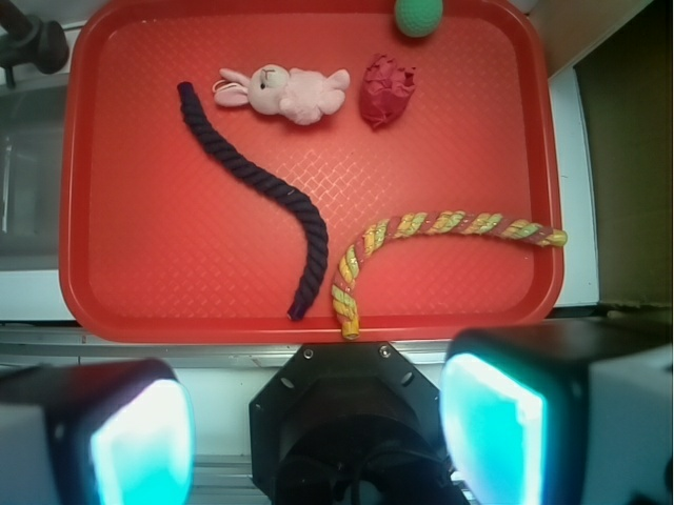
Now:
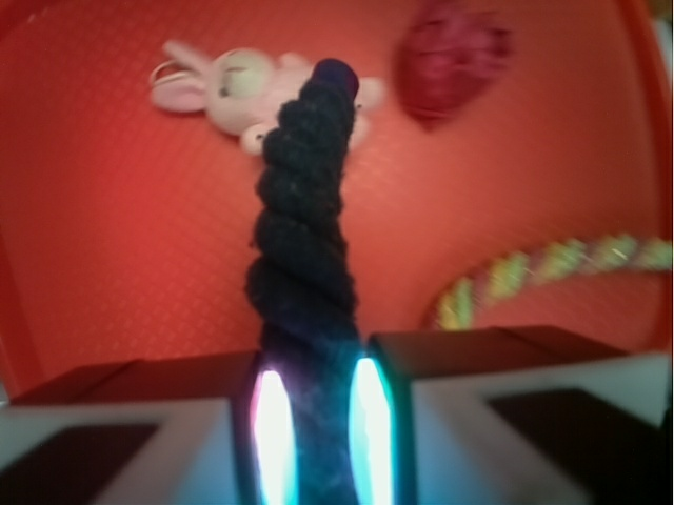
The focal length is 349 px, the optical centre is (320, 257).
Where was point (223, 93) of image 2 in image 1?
[262, 86]
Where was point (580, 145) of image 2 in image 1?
[470, 154]
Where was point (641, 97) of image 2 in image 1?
[518, 130]
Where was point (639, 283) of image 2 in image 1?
[511, 250]
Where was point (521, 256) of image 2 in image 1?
[424, 213]
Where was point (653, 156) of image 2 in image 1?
[524, 167]
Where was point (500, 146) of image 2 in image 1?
[418, 147]
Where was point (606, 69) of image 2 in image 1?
[492, 111]
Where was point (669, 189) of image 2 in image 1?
[535, 190]
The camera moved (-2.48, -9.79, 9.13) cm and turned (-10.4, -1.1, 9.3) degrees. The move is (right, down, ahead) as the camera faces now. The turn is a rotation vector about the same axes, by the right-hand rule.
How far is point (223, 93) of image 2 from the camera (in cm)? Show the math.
In image 1: (262, 86)
Lens distortion: small
Without the rotation = (262, 86) rotated by (10.4, 1.1, -9.3) degrees = (227, 13)
Shift in y = 13 - 93 = -80 px
Pixels from centre = 13 - 257 = -244 px
Depth = (focal length * move down - pixels from centre * move ahead) / shift = (349 * (-9.79) - (-244) * 9.13) / (-80) = (-3416.71 - (-2227.72)) / (-80) = -1188.99 / (-80) = 14.9 cm
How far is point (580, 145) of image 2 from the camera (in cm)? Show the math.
In image 1: (470, 154)
Lens distortion: too large to triangulate
Estimated depth: about 17.3 cm
